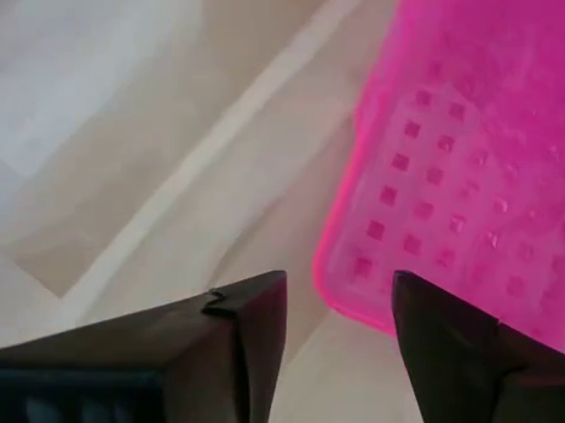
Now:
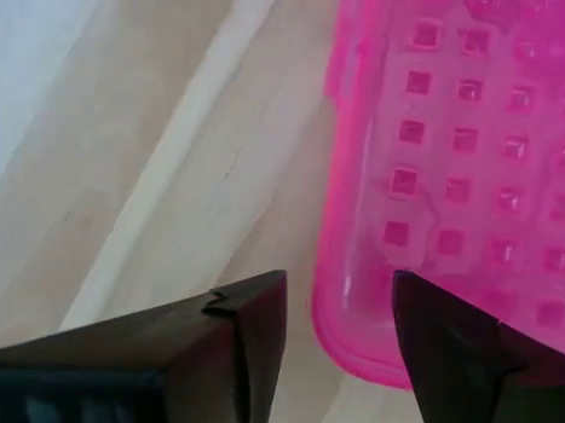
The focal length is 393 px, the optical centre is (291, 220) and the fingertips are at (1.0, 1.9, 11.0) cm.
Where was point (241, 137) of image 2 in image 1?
[279, 137]
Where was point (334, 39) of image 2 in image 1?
[364, 86]
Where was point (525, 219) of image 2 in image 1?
[464, 239]
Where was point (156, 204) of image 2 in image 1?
[202, 174]
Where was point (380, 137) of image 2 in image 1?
[379, 161]
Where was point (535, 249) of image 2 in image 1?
[469, 262]
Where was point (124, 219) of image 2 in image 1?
[171, 182]
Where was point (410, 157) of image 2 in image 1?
[396, 179]
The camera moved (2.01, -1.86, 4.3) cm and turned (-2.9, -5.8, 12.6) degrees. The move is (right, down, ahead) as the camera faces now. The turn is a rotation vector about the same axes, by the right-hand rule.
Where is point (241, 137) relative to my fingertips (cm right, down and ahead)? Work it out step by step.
Match in image 1: (279, 137)
Lens distortion: small
Without the rotation = (279, 137) rotated by (2.9, 5.8, -12.6) degrees = (298, 116)
Parallax in x = 298 - 241 = 57 px
Pixels from centre = 298 - 291 = 7 px
Depth = (focal length * move right - pixels from centre * move ahead) / parallax = (393 * 2.01 - 7 * 4.3) / 57 = (789.93 - 30.1) / 57 = 759.83 / 57 = 13.3 cm
Right of the camera = (x - centre x) * depth / focal length = (241 - 291) * 13.3 / 393 = -1.7 cm
Down from the camera = (y - centre y) * depth / focal length = (137 - 220) * 13.3 / 393 = -2.8 cm
Offset = (right, down, depth) - fingertips = (-1.7, -2.8, 13.3) - (1.0, 1.9, 11.0) = (-2.7, -4.7, 2.3) cm
Between the fingers? no
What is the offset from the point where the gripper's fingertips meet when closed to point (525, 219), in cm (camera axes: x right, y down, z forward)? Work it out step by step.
Match in image 1: (464, 239)
Lens distortion: small
Without the rotation = (464, 239) rotated by (2.9, 5.8, -12.6) degrees = (512, 175)
Parallax in y = 175 - 219 = -44 px
Pixels from centre = 175 - 220 = -45 px
Depth = (focal length * move down - pixels from centre * move ahead) / parallax = (393 * (-1.86) - (-45) * 4.3) / (-44) = (-730.98 - (-193.5)) / (-44) = -537.48 / (-44) = 12.2 cm
Right of the camera = (x - centre x) * depth / focal length = (525 - 291) * 12.2 / 393 = 7.3 cm
Down from the camera = (y - centre y) * depth / focal length = (219 - 220) * 12.2 / 393 = 0.0 cm
Offset = (right, down, depth) - fingertips = (7.3, 0.0, 12.2) - (1.0, 1.9, 11.0) = (6.3, -1.9, 1.2) cm
Between the fingers? no
